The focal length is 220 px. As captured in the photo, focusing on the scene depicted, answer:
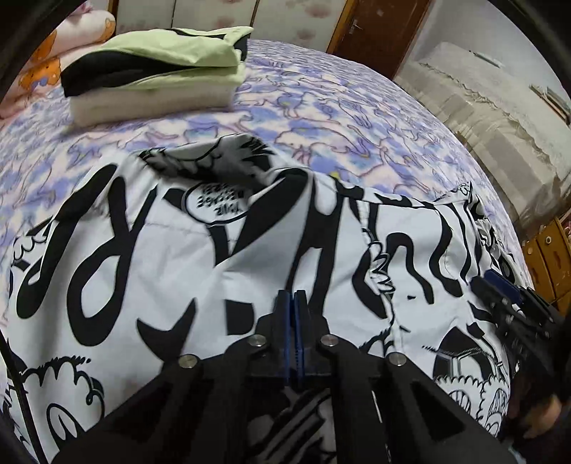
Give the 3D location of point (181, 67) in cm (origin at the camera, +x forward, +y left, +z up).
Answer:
(16.2, 11.1, 18.9)

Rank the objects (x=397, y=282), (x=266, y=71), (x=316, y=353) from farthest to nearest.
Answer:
(x=266, y=71) → (x=397, y=282) → (x=316, y=353)

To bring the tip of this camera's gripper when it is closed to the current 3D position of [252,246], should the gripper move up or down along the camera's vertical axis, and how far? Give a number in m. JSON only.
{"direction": "up", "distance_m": 0.033}

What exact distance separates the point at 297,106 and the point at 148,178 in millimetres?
250

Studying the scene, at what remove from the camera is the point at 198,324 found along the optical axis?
4.02 inches

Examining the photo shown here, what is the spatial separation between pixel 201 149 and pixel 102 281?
0.112 meters

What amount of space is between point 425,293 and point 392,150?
23.6 cm

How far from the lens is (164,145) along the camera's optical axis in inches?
6.91

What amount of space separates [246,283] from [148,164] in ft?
0.414

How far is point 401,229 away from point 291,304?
11.1 centimetres

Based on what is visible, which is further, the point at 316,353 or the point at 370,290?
the point at 370,290

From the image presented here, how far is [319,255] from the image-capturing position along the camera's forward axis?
131 millimetres

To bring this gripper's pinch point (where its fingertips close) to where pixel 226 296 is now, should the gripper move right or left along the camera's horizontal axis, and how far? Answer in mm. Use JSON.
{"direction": "left", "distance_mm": 31}

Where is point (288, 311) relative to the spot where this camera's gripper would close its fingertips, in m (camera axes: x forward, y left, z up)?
(-0.034, -0.002, 0.003)

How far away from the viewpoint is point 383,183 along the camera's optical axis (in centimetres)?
24.0

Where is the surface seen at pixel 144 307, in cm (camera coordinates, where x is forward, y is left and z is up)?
(10.0, 7.7, -3.6)

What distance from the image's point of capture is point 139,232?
122 mm

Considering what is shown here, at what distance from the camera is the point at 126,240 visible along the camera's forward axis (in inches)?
4.57

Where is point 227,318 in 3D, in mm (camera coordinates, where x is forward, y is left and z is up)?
(107, 29, -39)

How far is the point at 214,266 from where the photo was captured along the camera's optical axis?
12.3 cm

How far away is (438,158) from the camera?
34.7 centimetres

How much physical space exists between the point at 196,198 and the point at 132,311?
0.289 feet

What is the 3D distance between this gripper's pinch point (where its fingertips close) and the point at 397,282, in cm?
8.2

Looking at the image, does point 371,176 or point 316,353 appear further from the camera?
point 371,176

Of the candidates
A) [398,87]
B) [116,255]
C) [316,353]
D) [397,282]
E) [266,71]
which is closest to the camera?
[316,353]

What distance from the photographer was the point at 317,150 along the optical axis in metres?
0.233
